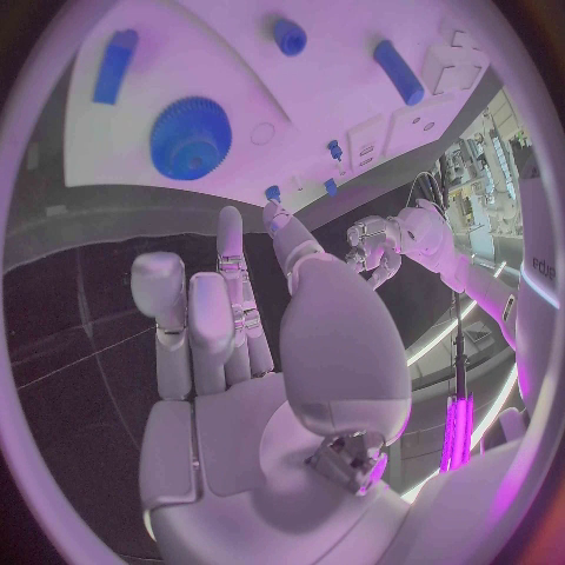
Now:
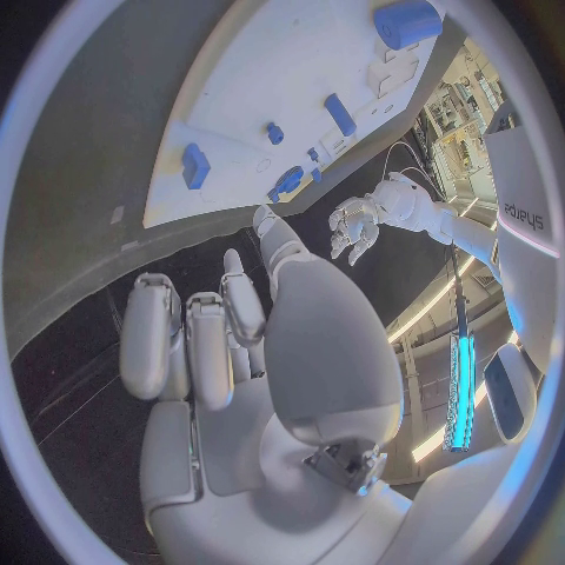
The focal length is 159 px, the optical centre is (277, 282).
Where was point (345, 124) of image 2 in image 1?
[410, 83]
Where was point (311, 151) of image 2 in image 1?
[333, 144]
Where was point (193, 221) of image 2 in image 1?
[151, 199]
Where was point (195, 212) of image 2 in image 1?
[148, 181]
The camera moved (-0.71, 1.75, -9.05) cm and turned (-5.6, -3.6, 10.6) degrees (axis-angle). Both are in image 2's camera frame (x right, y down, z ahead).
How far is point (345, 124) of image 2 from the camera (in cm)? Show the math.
Same point in image 1: (410, 83)
Lens distortion: too large to triangulate
Depth by eye ≈ 11.9 cm
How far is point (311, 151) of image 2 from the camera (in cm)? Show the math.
Same point in image 1: (333, 144)
Lens distortion: too large to triangulate
Depth by eye ≈ 23.1 cm
